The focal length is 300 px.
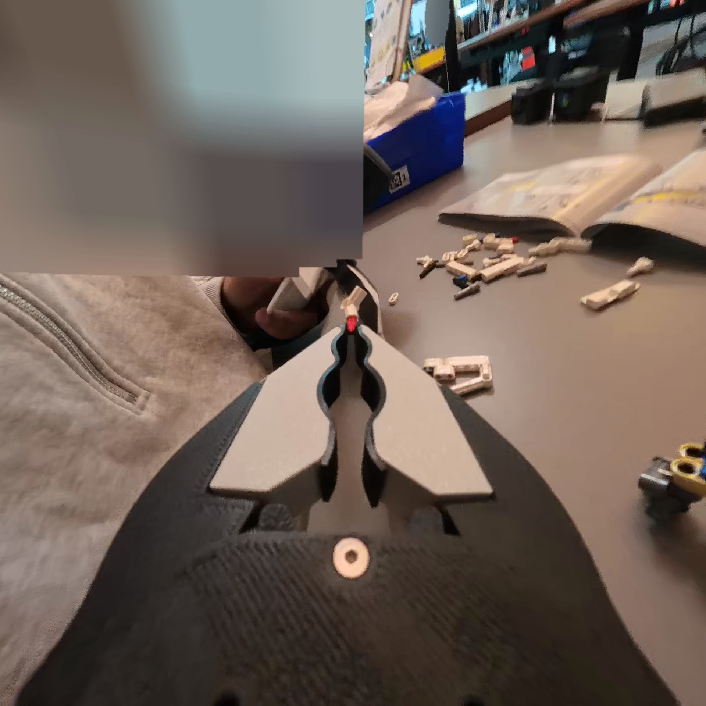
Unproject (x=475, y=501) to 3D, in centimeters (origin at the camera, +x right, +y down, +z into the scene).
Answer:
(2.6, 3.2, 6.3)

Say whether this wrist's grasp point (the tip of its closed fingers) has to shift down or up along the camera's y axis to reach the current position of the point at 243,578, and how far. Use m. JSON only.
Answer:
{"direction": "down", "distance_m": 0.051}

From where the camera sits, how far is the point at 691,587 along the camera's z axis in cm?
11.2

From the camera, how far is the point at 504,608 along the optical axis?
0.044 meters

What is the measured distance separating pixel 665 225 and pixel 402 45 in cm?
104.4

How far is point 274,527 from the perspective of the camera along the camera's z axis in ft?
0.187

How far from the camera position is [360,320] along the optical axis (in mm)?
204

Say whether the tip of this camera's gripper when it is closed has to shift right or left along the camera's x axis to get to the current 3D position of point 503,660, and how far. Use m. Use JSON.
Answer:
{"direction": "right", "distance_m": 0.020}

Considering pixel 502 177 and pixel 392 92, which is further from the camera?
pixel 392 92

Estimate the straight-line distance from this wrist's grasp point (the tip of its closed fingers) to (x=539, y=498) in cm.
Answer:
10.8

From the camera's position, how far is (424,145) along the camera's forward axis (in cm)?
49.2

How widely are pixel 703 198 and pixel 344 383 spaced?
30.8 centimetres

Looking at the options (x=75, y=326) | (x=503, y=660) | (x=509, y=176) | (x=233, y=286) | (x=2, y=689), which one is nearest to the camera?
(x=503, y=660)

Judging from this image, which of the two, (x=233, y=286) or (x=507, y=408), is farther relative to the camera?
(x=233, y=286)

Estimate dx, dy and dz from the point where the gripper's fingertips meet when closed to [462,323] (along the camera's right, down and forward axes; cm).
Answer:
(9.4, -1.1, 10.2)

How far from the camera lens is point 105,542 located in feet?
0.455

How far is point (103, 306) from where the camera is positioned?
0.205 metres

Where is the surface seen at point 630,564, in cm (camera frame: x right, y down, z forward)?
(11.4, 8.7, 12.1)

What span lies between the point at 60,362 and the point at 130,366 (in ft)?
0.141

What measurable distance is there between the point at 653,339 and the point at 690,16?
2051 mm

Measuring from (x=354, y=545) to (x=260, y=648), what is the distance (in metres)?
0.019

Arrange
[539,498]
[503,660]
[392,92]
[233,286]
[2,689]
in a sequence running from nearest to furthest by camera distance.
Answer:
[503,660], [539,498], [2,689], [233,286], [392,92]

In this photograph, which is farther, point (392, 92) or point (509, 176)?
point (392, 92)

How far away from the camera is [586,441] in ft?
0.521

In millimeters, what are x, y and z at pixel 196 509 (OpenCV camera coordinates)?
(-32, 32, 61)

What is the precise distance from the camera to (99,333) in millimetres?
193

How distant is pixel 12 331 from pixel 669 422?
33.2cm
